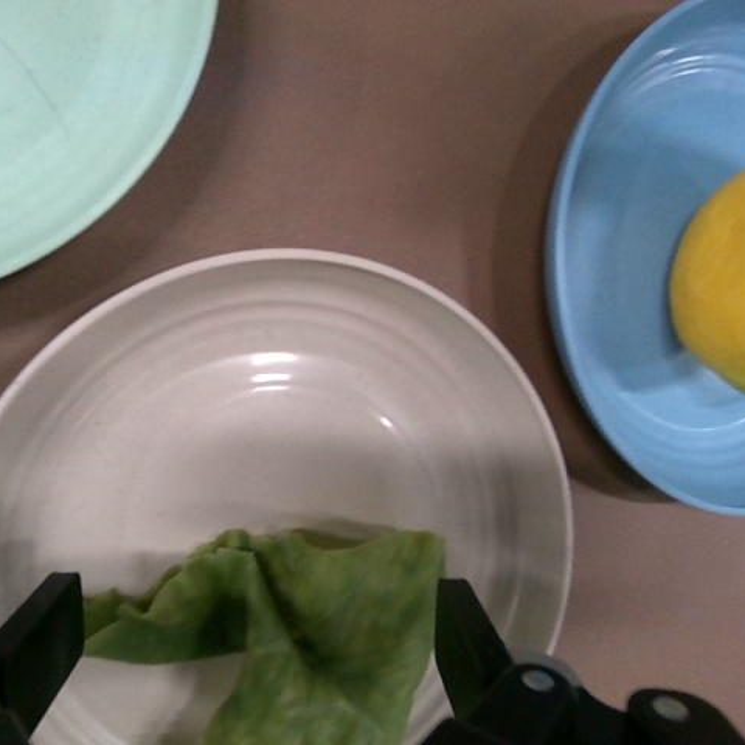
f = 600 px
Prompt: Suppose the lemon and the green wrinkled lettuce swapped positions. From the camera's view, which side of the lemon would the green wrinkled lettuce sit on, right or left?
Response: Right.

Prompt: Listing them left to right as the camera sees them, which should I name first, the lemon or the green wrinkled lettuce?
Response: The green wrinkled lettuce.

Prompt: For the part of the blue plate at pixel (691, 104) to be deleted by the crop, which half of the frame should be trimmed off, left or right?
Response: Right.

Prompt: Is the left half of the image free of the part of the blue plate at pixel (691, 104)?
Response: Yes.

